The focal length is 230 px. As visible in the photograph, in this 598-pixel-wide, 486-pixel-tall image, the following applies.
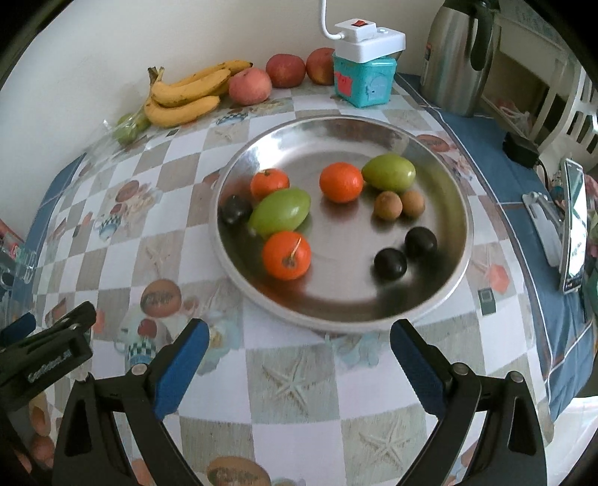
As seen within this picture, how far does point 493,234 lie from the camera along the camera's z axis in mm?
177

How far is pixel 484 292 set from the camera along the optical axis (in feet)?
0.509

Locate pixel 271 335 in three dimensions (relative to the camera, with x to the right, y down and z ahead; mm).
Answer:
(-20, 59, 165)

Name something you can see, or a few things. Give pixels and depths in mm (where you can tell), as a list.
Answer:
- teal box (364, 80): 235 mm
- phone (573, 224)
- steel kettle (461, 57)
- round metal plate (261, 150): 220 mm

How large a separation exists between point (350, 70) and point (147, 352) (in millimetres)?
409

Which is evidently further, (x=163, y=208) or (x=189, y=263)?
(x=163, y=208)

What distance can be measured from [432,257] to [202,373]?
8.31 inches

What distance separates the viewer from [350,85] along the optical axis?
0.256 meters

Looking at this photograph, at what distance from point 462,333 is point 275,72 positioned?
1.461ft

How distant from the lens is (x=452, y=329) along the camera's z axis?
14.9cm

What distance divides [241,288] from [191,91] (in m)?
0.347

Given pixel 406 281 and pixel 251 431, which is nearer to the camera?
pixel 251 431

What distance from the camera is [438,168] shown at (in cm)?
18.5

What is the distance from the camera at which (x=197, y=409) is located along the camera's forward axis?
14.1cm

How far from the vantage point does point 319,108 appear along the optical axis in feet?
0.931

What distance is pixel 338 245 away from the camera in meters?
0.190

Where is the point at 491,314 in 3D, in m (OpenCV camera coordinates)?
(0.173, 0.051, 0.146)

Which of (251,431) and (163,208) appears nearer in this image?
(251,431)
